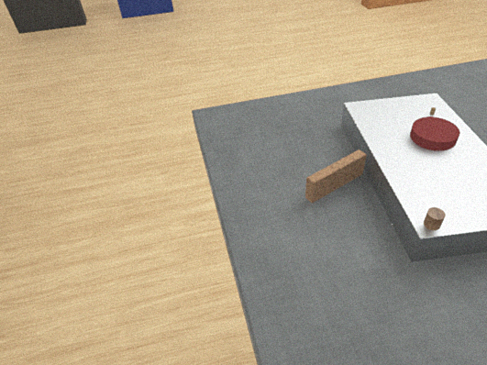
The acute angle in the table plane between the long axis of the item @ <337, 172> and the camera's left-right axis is 34 degrees.
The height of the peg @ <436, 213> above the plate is 13 millimetres.
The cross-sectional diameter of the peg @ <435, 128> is 46 millimetres.
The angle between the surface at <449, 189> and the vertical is 90 degrees.
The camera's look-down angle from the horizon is 42 degrees.
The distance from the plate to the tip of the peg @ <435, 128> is 11 millimetres.
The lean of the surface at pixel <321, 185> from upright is 0 degrees.
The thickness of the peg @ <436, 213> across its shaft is 14 millimetres.
